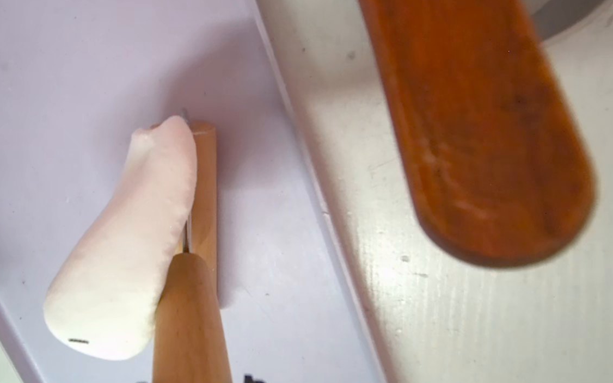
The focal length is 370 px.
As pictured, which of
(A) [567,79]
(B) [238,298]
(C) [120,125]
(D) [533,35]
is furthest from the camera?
(B) [238,298]

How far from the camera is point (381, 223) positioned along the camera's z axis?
177 millimetres

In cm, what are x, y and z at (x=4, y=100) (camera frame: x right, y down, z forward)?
(-17.9, -5.1, 18.1)

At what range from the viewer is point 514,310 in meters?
0.183

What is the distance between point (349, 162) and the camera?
170 mm

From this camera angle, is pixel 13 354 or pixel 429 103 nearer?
pixel 429 103

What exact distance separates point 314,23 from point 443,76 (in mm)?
91

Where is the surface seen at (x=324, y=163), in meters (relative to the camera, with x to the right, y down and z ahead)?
(0.006, -0.011, 0.171)

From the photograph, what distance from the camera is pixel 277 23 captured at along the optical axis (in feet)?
0.506

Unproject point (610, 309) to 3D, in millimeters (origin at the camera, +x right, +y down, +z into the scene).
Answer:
(111, 43, 178)

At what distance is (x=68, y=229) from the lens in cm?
20.3

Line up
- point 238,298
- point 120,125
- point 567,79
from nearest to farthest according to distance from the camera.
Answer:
point 567,79 < point 120,125 < point 238,298

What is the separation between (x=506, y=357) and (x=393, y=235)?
0.070m

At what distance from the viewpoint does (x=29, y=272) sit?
0.725ft

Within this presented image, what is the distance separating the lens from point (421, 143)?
0.250 ft

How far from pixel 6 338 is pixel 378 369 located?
0.908 ft

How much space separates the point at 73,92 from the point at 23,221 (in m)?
0.101

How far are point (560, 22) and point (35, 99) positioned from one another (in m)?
0.235

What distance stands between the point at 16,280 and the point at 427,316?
0.881 feet

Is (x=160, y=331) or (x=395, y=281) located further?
(x=395, y=281)

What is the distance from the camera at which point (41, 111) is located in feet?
0.590

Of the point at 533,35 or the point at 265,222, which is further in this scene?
the point at 265,222

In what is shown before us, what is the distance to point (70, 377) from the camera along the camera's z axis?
24.9cm
